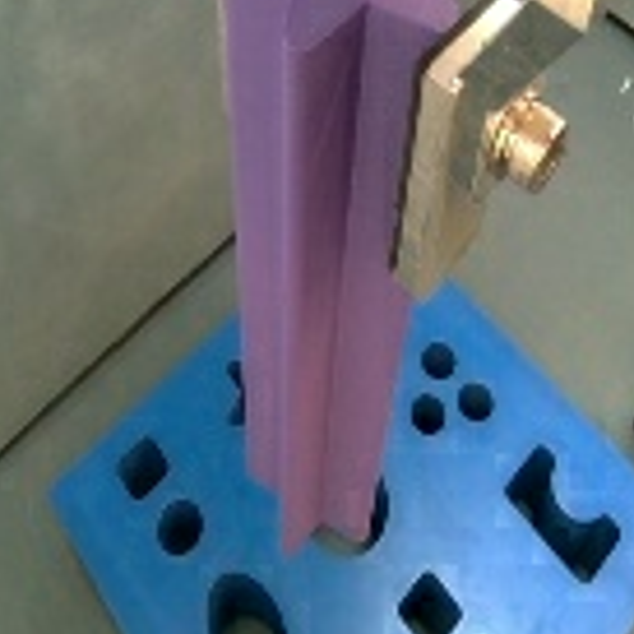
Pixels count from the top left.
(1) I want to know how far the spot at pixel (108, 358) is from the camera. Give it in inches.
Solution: Roughly 18.5in.
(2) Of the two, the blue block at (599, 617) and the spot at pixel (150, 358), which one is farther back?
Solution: The spot at pixel (150, 358).
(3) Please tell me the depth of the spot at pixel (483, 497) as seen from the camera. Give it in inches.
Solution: Roughly 14.6in.
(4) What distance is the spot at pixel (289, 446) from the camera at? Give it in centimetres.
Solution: Roughly 18.5cm.
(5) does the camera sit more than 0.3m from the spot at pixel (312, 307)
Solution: No.
